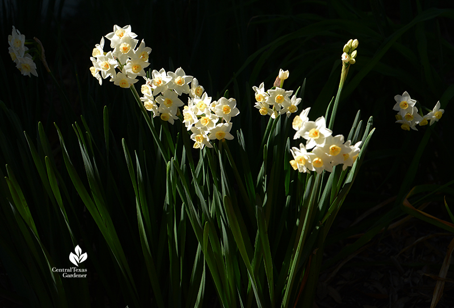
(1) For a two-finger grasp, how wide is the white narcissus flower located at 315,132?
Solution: Around 3.2 cm, I'd say.
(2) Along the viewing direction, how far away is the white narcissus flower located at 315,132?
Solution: I'd say 64.5 cm.
